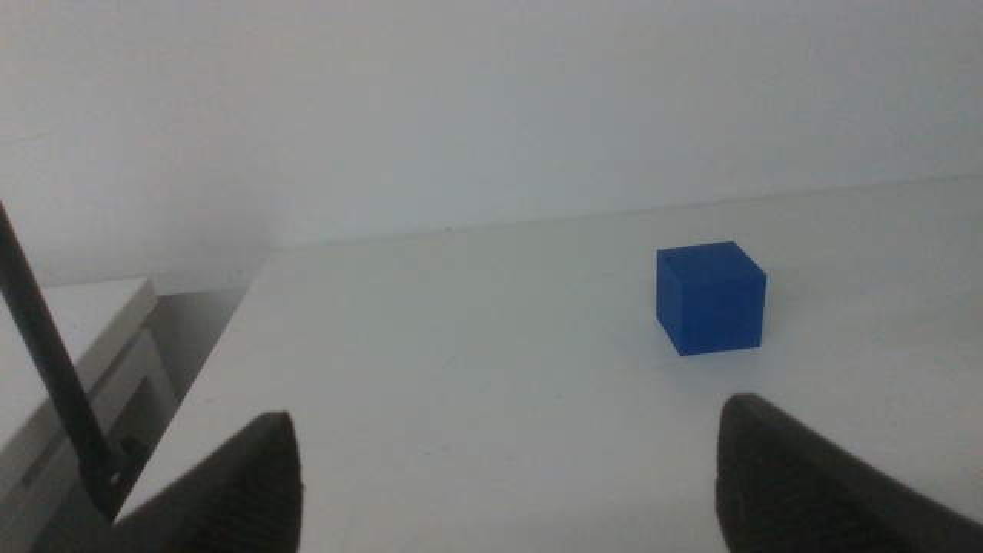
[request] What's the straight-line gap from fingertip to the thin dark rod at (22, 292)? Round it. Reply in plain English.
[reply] From the fingertips, the distance to the thin dark rod at (22, 292) comes to 41 centimetres.
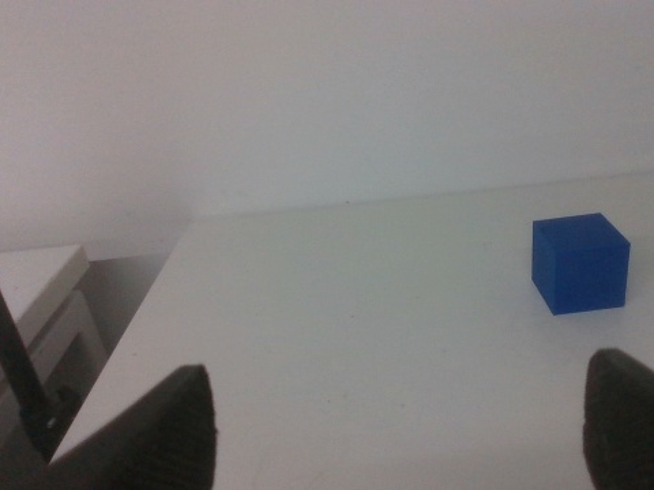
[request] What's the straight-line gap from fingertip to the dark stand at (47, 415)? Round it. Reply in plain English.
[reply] From the fingertips, the distance to the dark stand at (47, 415) comes to 42 centimetres.
